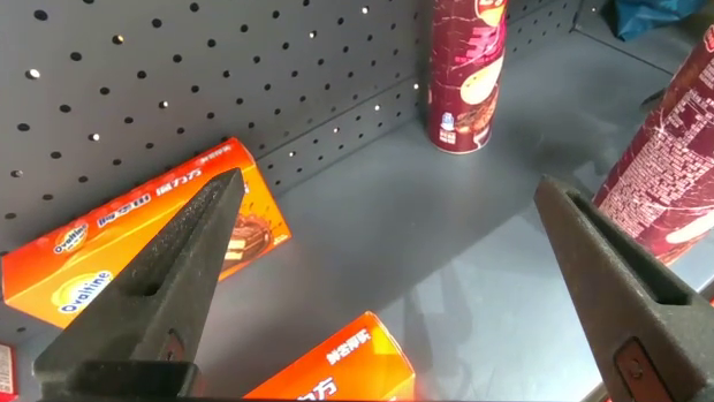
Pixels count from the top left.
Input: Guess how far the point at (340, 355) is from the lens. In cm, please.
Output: 18.1 cm.
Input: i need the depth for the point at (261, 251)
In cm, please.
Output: 32.9 cm or so.
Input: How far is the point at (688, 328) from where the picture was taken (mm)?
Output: I'd say 69 mm.
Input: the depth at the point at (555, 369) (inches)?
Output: The depth is 10.1 in.
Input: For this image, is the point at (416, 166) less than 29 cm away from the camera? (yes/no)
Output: no
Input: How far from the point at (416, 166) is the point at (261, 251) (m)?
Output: Close to 0.170 m.
